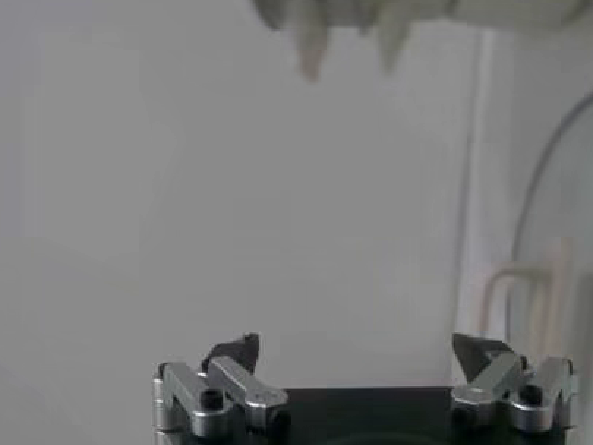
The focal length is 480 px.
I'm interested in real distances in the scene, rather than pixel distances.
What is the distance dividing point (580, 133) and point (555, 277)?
0.100 m

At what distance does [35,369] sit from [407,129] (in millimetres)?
653

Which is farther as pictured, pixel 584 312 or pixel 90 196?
pixel 90 196

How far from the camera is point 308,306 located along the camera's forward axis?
2.256 ft

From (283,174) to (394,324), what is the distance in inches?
10.32

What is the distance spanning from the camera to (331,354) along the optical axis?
69.2cm

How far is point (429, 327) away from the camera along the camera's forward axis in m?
0.667

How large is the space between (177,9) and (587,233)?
1.906 feet

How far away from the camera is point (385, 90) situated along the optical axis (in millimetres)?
637

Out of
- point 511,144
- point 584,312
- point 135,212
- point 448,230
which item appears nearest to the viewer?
point 584,312

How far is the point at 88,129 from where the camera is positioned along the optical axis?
0.691 metres

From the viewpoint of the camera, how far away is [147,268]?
0.709 meters

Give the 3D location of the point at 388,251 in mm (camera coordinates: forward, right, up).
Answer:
(663, 129, -40)

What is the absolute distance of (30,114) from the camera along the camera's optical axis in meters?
0.698

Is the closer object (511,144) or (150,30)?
(511,144)

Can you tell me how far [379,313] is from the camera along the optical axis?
2.215 feet

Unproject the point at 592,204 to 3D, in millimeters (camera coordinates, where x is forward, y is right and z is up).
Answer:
(283, 182, 11)

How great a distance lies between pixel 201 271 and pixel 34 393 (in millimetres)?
329

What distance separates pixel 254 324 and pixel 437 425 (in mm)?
566

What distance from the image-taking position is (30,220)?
0.719 metres

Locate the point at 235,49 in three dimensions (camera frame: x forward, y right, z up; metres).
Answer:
(0.656, -0.081, 0.232)

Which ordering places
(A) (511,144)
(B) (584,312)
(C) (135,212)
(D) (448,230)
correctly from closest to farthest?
(B) (584,312) → (A) (511,144) → (D) (448,230) → (C) (135,212)

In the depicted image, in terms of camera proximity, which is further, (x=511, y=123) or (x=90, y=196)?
(x=90, y=196)
